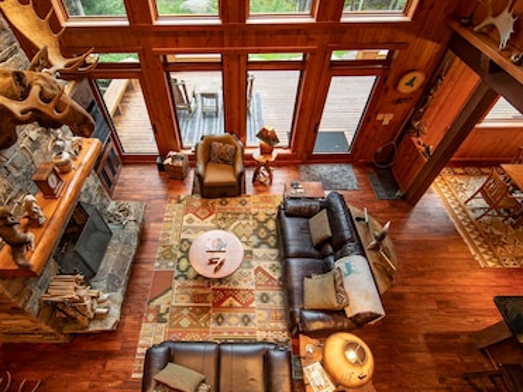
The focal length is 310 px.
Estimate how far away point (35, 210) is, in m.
3.135
